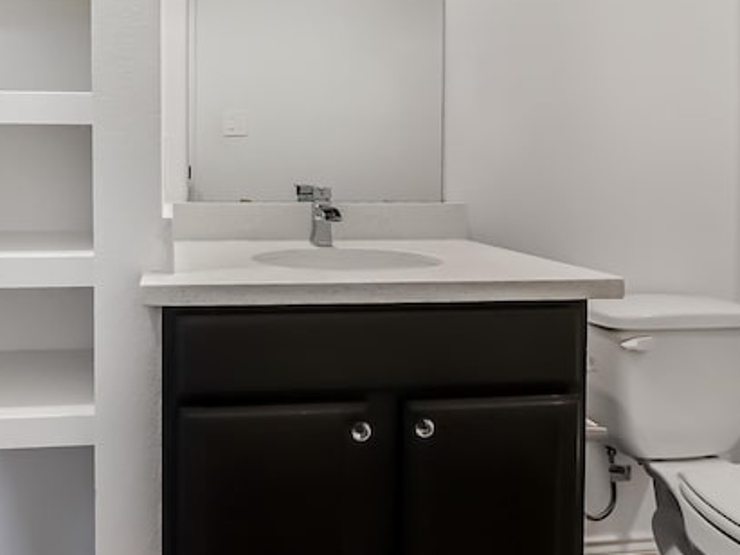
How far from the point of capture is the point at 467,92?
221cm

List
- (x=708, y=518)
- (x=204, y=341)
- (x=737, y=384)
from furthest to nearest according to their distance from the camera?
(x=737, y=384) > (x=708, y=518) > (x=204, y=341)

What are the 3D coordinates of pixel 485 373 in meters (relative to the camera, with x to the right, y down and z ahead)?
(0.19, 0.16, 1.43)

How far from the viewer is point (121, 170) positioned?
58.9 inches

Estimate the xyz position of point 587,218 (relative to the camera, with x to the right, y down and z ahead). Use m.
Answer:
(0.57, -0.15, 2.28)

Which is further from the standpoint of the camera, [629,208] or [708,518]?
[629,208]

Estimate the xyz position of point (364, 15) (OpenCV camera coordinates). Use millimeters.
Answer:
(-13, -646, 2146)

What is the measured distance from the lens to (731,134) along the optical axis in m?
2.32

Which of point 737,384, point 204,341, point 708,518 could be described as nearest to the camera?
point 204,341

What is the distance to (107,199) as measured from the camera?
1497mm

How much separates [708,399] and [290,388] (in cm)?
109

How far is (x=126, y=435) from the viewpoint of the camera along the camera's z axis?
1.51 meters

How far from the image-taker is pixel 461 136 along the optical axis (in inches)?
87.2

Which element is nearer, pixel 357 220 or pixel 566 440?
pixel 566 440

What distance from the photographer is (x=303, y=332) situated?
1381 millimetres

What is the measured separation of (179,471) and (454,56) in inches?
50.7

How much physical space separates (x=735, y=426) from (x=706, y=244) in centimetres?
53

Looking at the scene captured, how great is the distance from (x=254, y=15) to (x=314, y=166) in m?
0.39

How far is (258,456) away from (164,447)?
0.15 meters

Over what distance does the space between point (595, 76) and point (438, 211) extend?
1.78ft

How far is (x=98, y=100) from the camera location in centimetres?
148

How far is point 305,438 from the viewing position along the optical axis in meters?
1.38

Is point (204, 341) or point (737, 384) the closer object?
point (204, 341)
